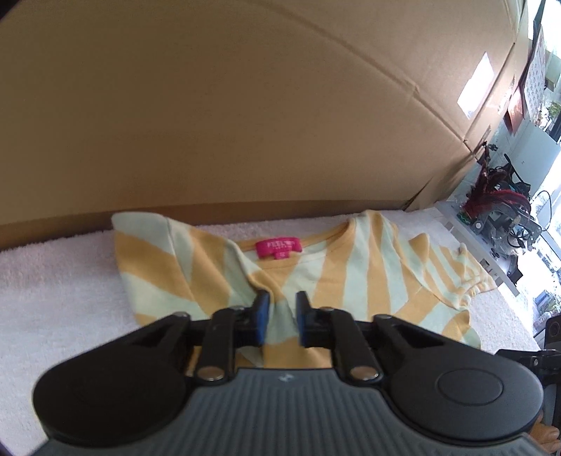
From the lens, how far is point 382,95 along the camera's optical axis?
0.17 metres

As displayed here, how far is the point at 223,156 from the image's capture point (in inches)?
5.89

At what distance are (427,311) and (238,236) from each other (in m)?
0.19

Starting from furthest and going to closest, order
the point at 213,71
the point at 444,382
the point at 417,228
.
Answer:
the point at 417,228 → the point at 213,71 → the point at 444,382

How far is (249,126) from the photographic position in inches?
5.59

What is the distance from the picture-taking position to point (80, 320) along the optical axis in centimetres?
10.2

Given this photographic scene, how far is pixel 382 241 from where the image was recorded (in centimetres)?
26.3

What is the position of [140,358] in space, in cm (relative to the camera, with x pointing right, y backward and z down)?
(-4.2, -6.0, 3.5)

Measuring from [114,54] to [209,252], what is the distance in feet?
0.40

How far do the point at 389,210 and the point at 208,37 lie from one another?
33.0cm

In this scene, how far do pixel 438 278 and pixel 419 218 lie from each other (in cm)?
15.4

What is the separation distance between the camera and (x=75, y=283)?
11.2 centimetres

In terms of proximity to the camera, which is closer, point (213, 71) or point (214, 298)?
point (213, 71)

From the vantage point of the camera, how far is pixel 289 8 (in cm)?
9.1

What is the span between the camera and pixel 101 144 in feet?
0.33

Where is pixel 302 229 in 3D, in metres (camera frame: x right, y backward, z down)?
(0.013, -0.242, -0.006)

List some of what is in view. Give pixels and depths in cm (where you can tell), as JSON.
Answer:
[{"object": "white towel", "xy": [53, 298]}, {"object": "tall cardboard wall", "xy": [245, 123], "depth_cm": 13.9}]

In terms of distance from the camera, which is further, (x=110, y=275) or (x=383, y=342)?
(x=110, y=275)
